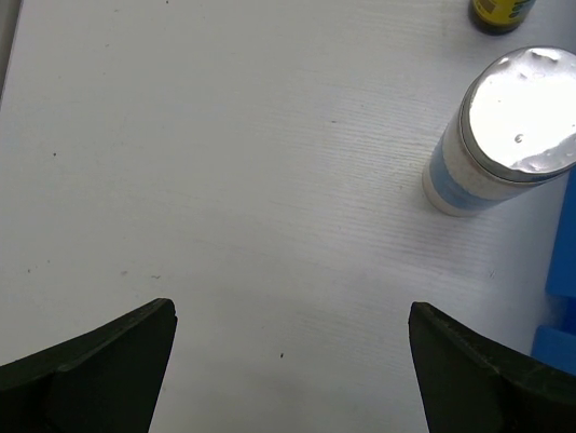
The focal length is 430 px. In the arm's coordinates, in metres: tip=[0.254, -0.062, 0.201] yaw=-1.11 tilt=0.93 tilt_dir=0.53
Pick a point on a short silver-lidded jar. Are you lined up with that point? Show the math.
Short silver-lidded jar: at (530, 118)
Going straight down, the gripper lands at: (322, 295)
Gap right in the picture ≈ 0.099 m
Gap up in the picture ≈ 0.080 m
Picture right, in the arm's axes = (cos(yaw), sin(yaw)) = (cos(-1.11), sin(-1.11)) = (0.445, -0.896)
Picture up, in the arm's axes = (-sin(yaw), cos(yaw)) = (0.896, 0.445)
Move = gap right × picture right + gap up × picture up = 0.099 × (0.445, -0.896) + 0.080 × (0.896, 0.445) = (0.116, -0.053) m
Target = tip + move = (0.254, -0.062) + (0.116, -0.053) = (0.370, -0.115) m
Length of the move = √(0.116² + (-0.053)²) = 0.128 m
Lined up (within 0.02 m)? 0.128 ≥ 0.02, so no
